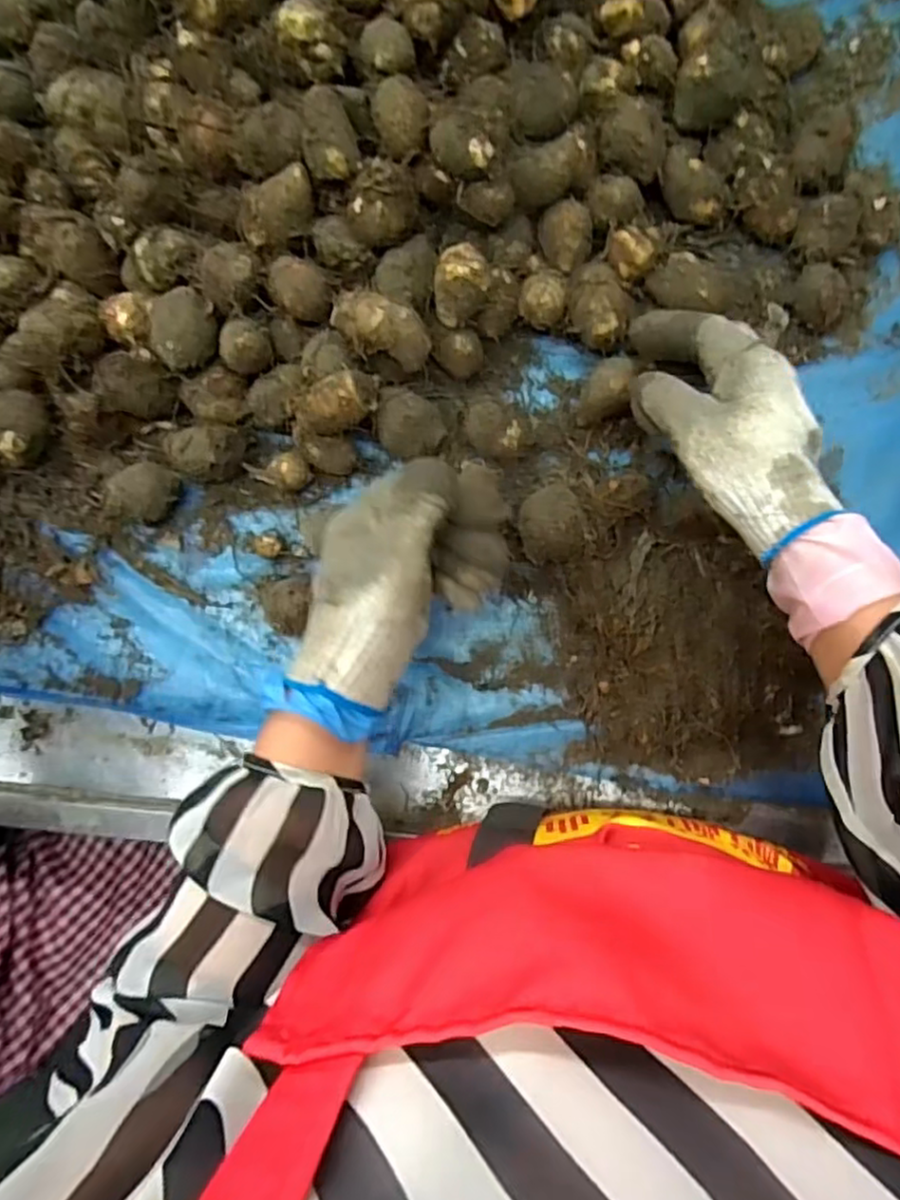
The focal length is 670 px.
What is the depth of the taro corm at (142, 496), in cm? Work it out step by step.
Edges: (102, 492), (182, 492)
True span ≈ 5.5 cm
Apparent span = 182 - 102 = 80 px
Distance from the camera = focal length · true span / apparent span = 670 · 5.5 / 80 = 46.1 cm
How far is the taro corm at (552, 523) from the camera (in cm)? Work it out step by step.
Edges: (552, 482), (552, 562)
True span ≈ 5.4 cm
Apparent span = 562 - 482 = 80 px
Distance from the camera = focal length · true span / apparent span = 670 · 5.4 / 80 = 45.2 cm
